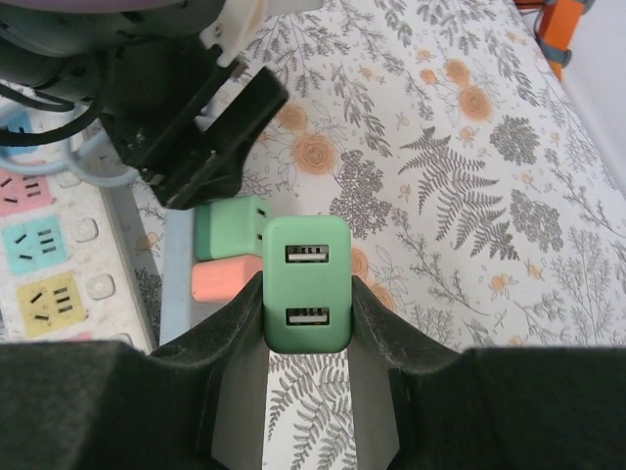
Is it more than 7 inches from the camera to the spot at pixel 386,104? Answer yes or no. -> Yes
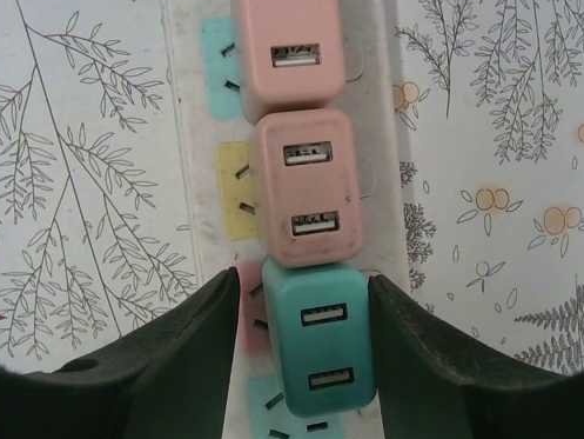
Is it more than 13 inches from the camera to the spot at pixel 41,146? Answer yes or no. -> No
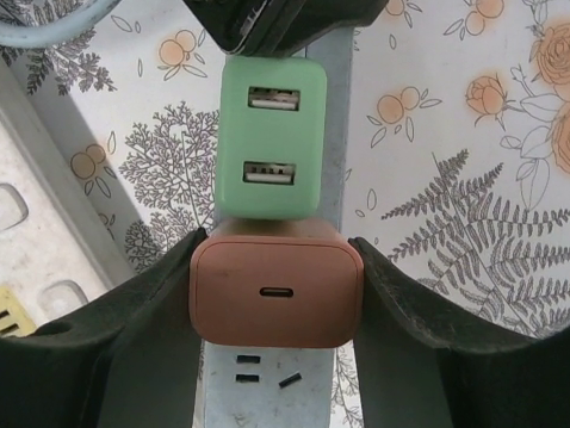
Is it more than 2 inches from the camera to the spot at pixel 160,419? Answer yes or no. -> Yes
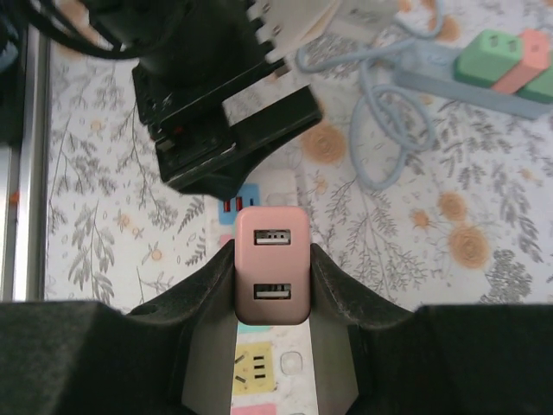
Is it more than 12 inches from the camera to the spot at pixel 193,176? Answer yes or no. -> No
